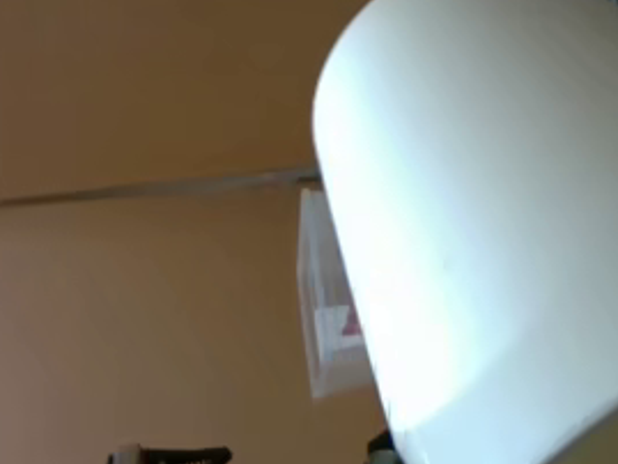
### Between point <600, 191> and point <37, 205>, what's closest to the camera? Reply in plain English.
Pretty sure it's point <600, 191>.

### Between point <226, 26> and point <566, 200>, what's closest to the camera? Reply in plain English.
Pretty sure it's point <566, 200>.

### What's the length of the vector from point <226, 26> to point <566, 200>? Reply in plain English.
About 68.6 cm.

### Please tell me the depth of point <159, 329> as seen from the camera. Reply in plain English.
About 121.0 cm from the camera.

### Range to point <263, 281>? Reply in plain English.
It's roughly 123.2 cm from the lens.

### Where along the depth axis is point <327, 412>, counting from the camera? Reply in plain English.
Approximately 118.6 cm.

